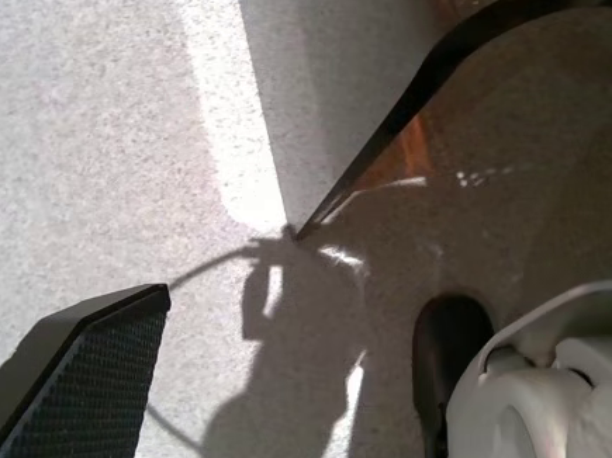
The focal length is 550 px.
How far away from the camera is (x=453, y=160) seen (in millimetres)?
462

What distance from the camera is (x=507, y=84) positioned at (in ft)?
1.532

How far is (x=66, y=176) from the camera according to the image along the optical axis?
0.466 metres

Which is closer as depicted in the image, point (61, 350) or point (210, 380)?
point (61, 350)

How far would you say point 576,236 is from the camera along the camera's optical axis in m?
0.446

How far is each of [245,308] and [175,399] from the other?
3.56 inches

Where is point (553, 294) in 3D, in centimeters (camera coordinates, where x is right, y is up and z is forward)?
(20.3, -5.4, 44.2)

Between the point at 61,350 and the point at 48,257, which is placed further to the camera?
the point at 48,257

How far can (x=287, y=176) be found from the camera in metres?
0.418

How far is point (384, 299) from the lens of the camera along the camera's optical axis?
455 millimetres

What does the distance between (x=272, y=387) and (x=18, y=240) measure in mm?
237

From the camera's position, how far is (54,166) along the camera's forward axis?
1.535ft

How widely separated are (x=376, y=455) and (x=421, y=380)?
0.079m

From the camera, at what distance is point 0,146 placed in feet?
1.546

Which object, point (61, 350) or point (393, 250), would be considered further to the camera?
point (393, 250)

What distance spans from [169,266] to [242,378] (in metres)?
0.109

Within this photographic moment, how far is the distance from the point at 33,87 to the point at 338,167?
0.345 meters

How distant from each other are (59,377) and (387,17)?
0.128 m

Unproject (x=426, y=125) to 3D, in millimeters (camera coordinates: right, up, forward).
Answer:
(102, 87, 467)

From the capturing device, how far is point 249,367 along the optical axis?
1.474 feet

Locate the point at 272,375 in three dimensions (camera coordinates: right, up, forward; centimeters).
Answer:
(-2.7, -12.0, 45.1)
